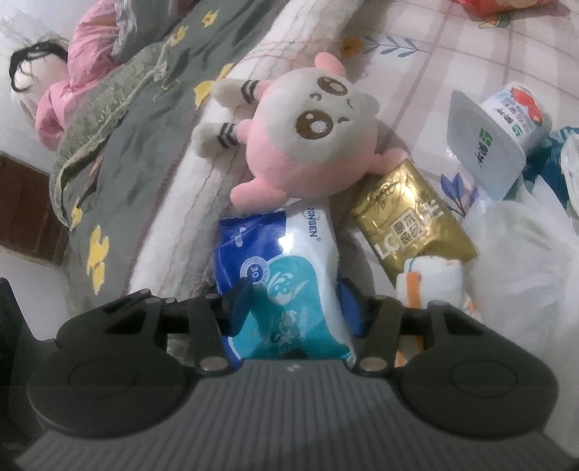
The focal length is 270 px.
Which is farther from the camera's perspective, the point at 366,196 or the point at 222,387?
the point at 366,196

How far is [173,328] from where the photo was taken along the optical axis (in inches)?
3.10

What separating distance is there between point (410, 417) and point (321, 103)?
0.514 ft

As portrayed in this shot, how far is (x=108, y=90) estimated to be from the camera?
17.04 inches

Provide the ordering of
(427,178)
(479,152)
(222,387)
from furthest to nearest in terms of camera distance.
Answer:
(427,178)
(479,152)
(222,387)

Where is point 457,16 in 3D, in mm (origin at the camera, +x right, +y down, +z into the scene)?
(188, -237, 202)

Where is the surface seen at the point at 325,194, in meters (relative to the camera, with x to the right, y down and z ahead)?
(0.019, -0.017, 0.168)

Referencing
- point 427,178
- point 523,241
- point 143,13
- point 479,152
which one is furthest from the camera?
point 143,13

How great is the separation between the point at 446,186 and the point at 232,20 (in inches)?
15.72

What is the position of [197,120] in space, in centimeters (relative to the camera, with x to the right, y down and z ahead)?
(-8.8, -9.0, 21.9)

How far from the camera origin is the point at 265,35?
0.771ft

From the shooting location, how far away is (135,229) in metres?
0.220

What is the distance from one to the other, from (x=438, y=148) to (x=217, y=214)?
0.178m

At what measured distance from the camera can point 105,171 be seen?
339 mm

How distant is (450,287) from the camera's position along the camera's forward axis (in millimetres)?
113

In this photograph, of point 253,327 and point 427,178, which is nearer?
point 253,327

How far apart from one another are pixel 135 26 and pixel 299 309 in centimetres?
84.9

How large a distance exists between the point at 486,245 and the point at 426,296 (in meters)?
0.045

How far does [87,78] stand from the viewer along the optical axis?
53.6cm

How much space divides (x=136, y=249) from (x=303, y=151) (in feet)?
0.559

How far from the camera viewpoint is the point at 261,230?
0.155 meters

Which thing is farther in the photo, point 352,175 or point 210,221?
point 210,221

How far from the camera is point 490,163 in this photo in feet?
0.444
